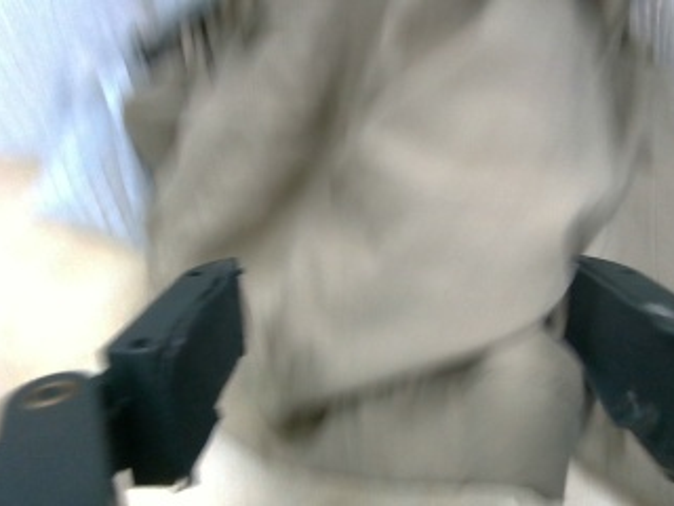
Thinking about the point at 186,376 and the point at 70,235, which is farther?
the point at 70,235

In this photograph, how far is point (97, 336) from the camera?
0.564 ft

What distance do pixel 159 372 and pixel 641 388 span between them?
7.1 centimetres

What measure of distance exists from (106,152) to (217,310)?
5.79 inches

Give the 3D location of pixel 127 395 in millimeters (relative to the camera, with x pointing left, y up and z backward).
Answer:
(29, -20, -65)

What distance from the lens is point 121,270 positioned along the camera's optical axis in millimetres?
182

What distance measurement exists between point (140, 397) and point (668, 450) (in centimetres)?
7.3

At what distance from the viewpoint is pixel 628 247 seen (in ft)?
0.558

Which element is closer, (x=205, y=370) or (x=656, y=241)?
(x=205, y=370)

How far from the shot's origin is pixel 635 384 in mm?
68

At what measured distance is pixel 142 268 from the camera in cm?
18.1

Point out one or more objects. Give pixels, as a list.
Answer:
- beige garment (397, 211)

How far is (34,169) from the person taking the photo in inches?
7.91

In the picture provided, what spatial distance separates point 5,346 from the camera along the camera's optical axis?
171 millimetres

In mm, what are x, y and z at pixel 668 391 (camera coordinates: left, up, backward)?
(-47, -19, -61)

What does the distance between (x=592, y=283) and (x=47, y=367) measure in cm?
17.6

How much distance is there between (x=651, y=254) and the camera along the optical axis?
169 millimetres
